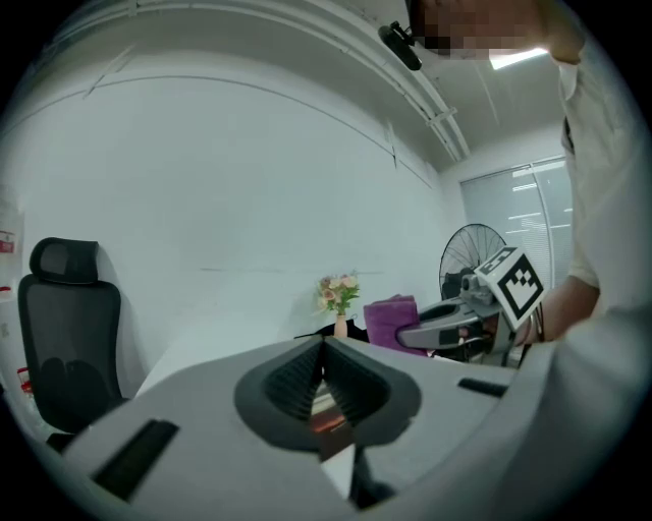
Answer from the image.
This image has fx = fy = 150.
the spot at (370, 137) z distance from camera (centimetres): 105.6
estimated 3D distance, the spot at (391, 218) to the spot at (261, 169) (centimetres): 93.1
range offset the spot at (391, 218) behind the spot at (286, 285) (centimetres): 43.5
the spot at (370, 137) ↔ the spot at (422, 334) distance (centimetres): 145.8
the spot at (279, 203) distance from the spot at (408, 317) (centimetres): 66.7
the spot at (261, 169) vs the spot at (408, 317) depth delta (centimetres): 44.1
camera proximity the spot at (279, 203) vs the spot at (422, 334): spot at (422, 334)
